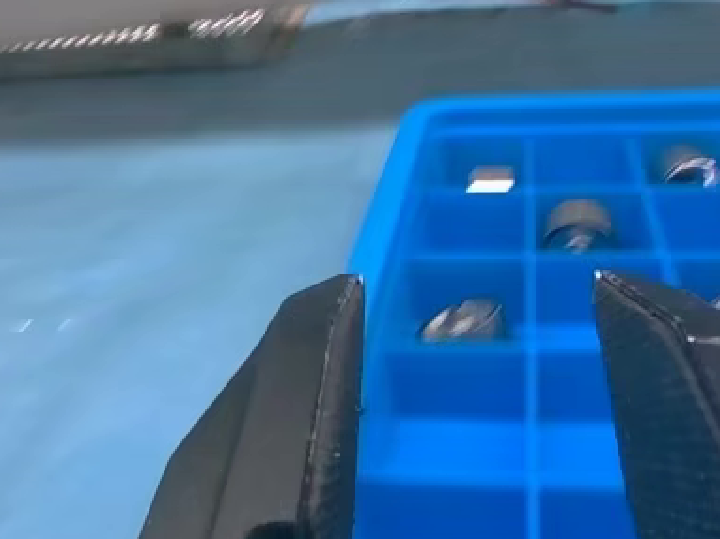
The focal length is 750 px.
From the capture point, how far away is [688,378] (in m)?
0.07

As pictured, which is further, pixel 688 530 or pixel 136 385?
pixel 136 385

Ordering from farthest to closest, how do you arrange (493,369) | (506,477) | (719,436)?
(493,369)
(506,477)
(719,436)

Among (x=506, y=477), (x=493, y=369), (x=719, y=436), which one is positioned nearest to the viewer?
(x=719, y=436)

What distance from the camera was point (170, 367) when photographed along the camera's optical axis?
12.77 inches

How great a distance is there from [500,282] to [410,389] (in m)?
0.06

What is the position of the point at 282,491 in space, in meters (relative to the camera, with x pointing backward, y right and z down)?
(-0.064, -0.006, 0.019)

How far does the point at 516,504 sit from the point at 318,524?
136 millimetres

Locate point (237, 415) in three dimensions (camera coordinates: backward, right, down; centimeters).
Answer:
(-7.2, -1.2, 1.4)

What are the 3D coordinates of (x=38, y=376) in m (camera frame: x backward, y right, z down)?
(-0.330, -0.140, 0.047)

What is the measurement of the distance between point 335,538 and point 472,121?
12.79 inches

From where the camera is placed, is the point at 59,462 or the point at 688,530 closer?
the point at 688,530

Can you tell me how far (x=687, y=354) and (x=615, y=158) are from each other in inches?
12.06

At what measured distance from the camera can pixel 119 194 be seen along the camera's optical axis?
0.48 meters

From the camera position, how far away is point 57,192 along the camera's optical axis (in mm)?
493

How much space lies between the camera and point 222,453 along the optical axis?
69 millimetres

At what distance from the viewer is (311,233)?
0.41 meters

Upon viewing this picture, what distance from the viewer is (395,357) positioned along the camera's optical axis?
9.71 inches

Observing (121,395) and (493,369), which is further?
(121,395)

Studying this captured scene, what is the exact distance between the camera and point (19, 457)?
289 mm

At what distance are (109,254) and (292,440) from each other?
0.37 meters

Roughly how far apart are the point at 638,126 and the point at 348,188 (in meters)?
0.17

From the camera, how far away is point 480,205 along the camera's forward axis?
0.33m
